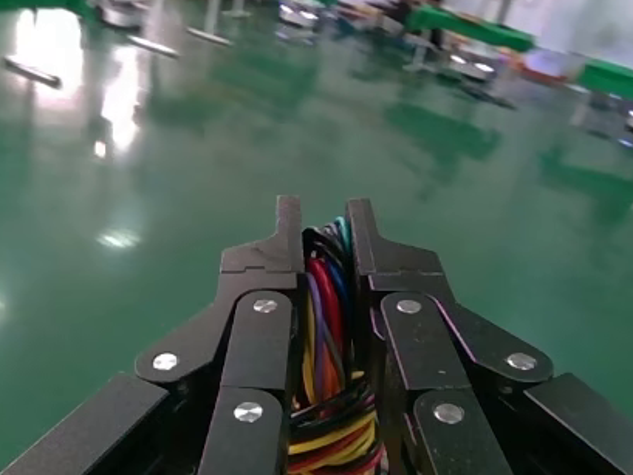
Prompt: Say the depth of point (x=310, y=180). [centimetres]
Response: Depth: 370.6 centimetres.

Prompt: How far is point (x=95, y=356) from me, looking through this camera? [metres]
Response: I'd estimate 2.121 metres.

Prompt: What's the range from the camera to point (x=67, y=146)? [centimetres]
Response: 343.9 centimetres or so.

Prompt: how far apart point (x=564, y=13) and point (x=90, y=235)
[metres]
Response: About 5.890 metres apart.

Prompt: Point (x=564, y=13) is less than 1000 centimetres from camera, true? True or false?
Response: True.

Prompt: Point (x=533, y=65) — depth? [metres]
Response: That's 7.146 metres.

